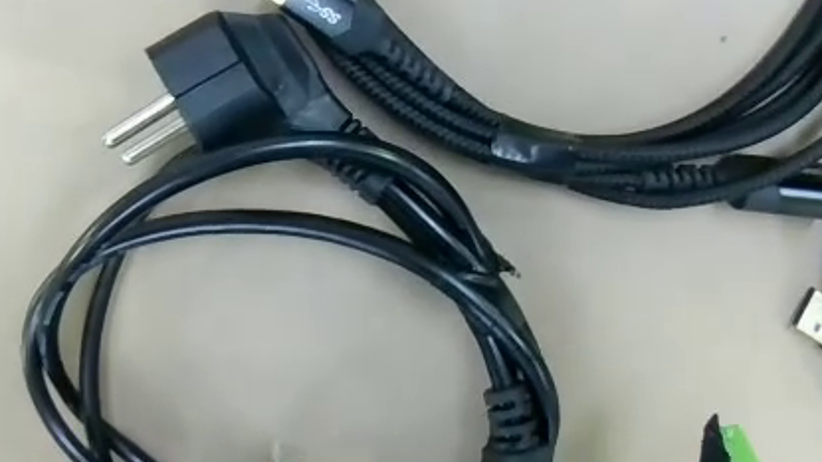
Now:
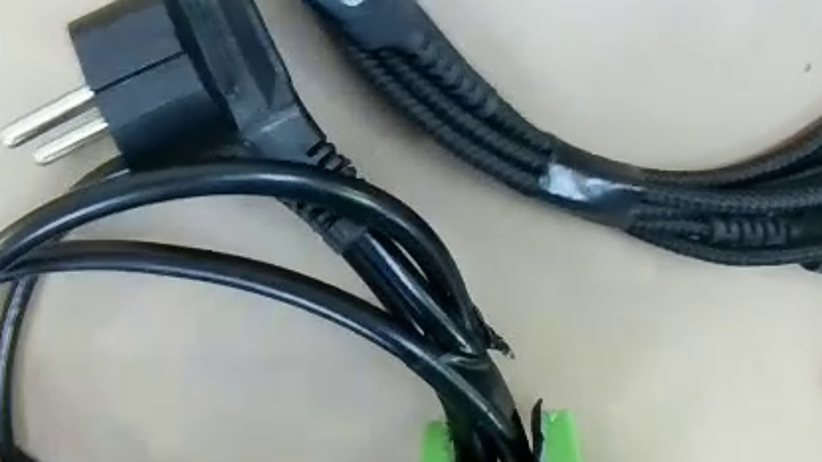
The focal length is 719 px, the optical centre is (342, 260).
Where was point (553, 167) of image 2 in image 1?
[501, 137]
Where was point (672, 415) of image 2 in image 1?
[643, 355]
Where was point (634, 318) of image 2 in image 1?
[596, 267]
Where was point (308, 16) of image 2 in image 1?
[308, 38]
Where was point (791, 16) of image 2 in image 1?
out of view
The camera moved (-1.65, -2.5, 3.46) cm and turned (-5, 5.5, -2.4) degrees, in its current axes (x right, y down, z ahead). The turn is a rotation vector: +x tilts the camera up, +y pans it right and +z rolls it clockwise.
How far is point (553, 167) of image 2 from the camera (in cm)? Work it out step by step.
Match in image 1: (501, 137)
Lens distortion: small
With the camera's turn undone = (501, 137) rotated by (5, -5.5, 2.4) degrees = (438, 79)
Parallax in x = 438 − 553 = -115 px
Pixels from centre = 438 − 342 = 96 px
Depth = (focal length × move right − pixels from centre × move ahead) / parallax = (719 × (-1.65) − 96 × 3.46) / (-115) = (-1186.35 − 332.16) / (-115) = -1518.51 / (-115) = 13.2 cm
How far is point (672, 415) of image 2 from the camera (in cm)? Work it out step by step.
Match in image 1: (643, 355)
Lens distortion: too large to triangulate
Depth by eye ≈ 16.1 cm
